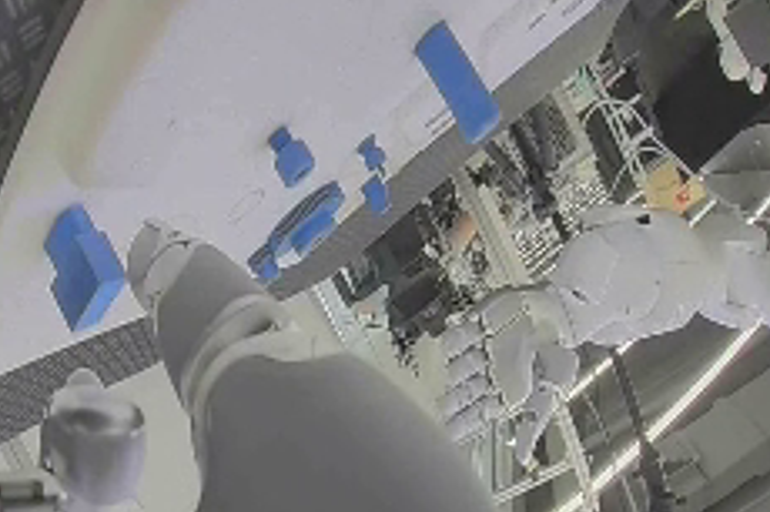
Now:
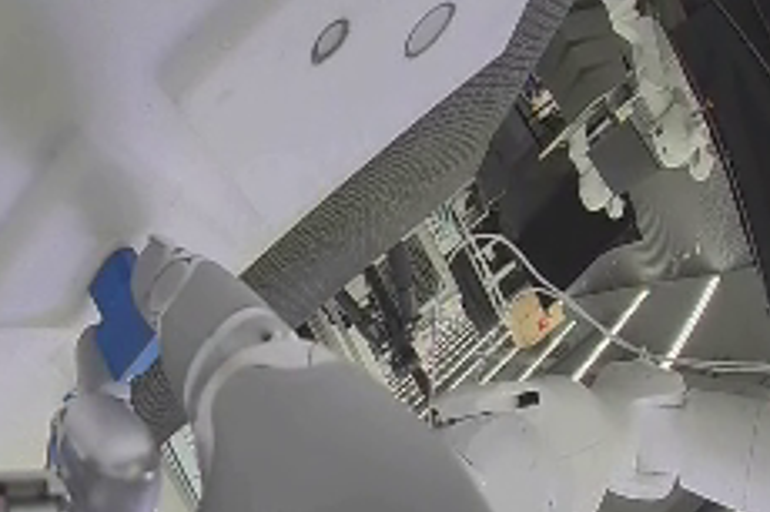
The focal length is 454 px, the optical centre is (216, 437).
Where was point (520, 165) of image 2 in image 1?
[657, 22]
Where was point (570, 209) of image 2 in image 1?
[709, 77]
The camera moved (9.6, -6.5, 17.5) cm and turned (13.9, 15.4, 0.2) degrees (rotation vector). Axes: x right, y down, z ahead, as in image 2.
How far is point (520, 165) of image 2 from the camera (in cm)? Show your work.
In image 1: (657, 22)
Lens distortion: too large to triangulate
Depth ≈ 195.0 cm
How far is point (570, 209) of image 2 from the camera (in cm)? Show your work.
In image 1: (709, 77)
Lens distortion: too large to triangulate
Depth ≈ 221.3 cm
